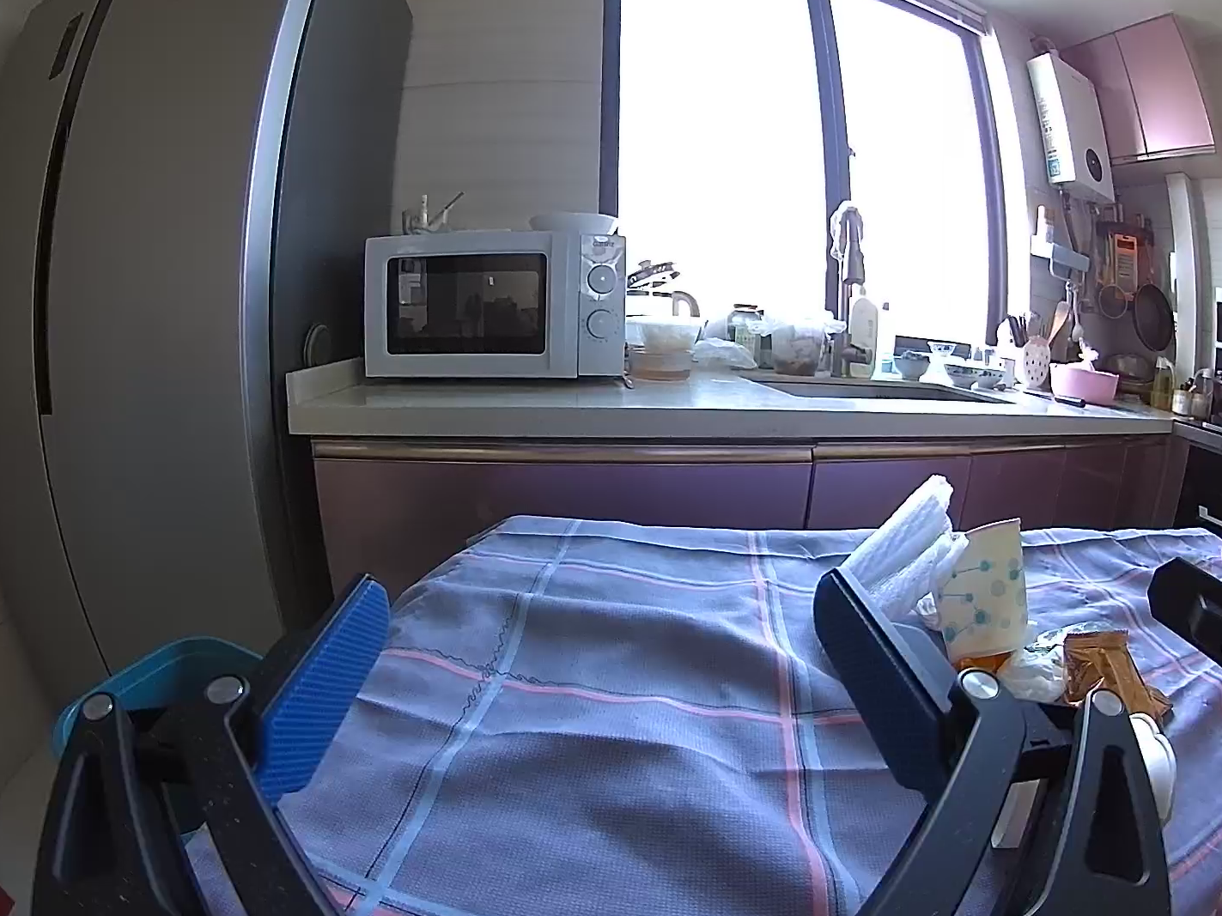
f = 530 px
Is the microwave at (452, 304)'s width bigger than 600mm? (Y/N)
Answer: N
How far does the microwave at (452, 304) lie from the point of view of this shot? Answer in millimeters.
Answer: Looks like 852mm.
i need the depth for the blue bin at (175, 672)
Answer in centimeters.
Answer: That's 30.4cm.
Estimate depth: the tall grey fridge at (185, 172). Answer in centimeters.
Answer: About 48.4cm from the camera.
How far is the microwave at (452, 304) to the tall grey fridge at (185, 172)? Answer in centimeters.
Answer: Around 50.2cm.
